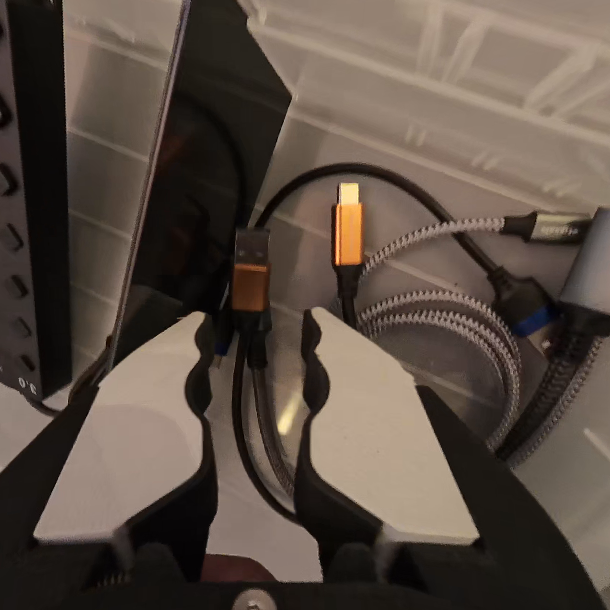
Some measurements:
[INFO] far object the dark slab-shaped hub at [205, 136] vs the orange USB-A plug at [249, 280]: The orange USB-A plug.
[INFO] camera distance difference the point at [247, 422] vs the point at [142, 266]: 8.6 centimeters.
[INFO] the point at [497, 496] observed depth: 6.9 centimeters.
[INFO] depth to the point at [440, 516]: 6.4 centimeters.
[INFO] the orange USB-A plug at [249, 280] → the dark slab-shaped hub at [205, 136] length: 5.1 centimeters.
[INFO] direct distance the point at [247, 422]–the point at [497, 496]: 13.0 centimeters.
